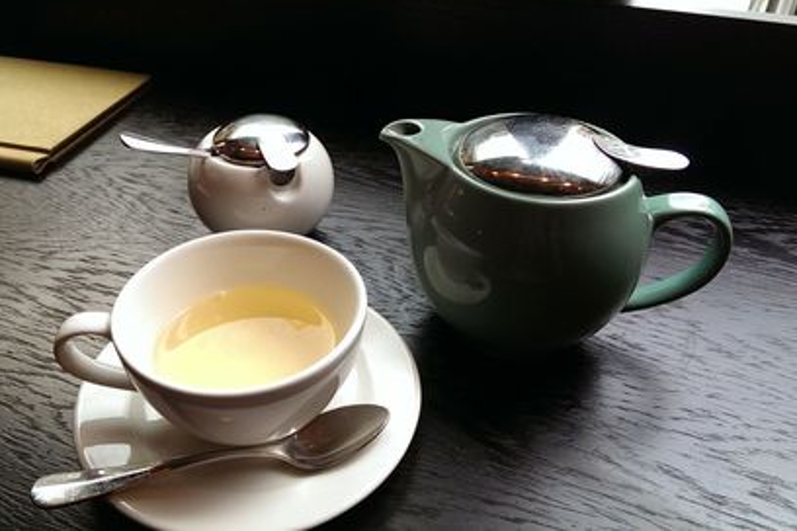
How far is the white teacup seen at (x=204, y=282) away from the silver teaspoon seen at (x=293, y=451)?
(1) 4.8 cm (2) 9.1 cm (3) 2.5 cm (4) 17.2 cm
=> 2
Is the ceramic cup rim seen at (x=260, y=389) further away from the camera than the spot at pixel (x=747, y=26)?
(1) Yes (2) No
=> 2
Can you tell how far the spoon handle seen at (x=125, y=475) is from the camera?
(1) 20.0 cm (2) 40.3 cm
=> 2
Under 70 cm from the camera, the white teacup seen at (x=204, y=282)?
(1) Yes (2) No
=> 1
